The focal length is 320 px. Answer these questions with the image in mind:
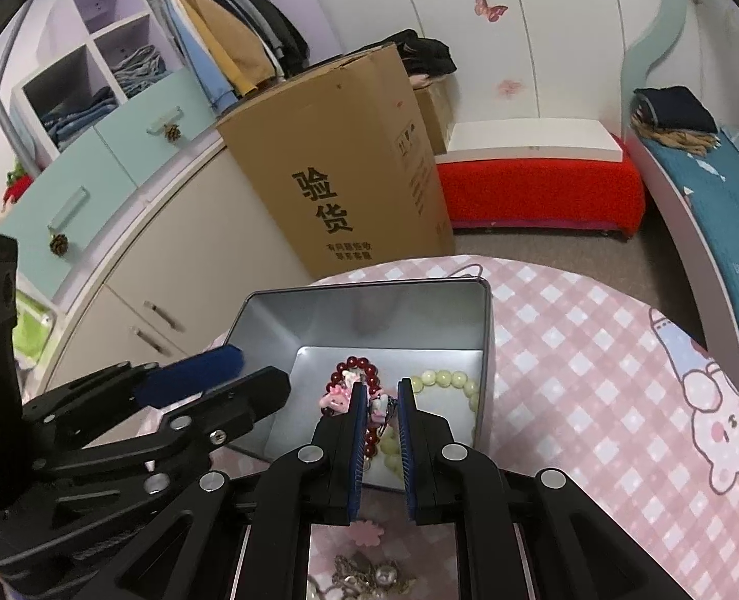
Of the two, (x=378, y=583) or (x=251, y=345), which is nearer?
(x=378, y=583)

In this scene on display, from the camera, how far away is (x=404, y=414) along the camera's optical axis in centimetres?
9.4

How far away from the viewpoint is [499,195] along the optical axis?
1022 millimetres

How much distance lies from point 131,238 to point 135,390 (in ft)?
2.18

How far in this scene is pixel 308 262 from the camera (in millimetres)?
1101

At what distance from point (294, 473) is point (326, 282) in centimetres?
21.9

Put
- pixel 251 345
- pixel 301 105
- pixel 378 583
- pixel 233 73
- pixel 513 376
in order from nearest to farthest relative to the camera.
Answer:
1. pixel 378 583
2. pixel 513 376
3. pixel 251 345
4. pixel 301 105
5. pixel 233 73

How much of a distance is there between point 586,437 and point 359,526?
0.430 feet

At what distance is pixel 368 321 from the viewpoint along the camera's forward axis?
184 millimetres

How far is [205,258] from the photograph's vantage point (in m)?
0.77

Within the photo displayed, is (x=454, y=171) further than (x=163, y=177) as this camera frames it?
Yes

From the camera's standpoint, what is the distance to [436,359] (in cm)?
19.1

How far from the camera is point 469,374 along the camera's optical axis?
177 mm

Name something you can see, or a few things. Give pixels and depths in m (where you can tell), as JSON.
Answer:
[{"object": "open silver tin", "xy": [384, 310], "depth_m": 0.171}, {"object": "small pink charm", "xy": [379, 407], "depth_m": 0.119}, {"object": "pale green bead bracelet", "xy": [451, 381]}, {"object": "dark red bead bracelet", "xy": [356, 364]}]

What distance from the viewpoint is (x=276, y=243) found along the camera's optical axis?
1.00 meters

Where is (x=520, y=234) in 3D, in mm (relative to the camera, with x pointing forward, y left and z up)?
(1164, -606, 270)

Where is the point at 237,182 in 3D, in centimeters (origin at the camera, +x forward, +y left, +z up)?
(83.3, 38.9, 34.9)

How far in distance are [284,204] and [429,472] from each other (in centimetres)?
92.7
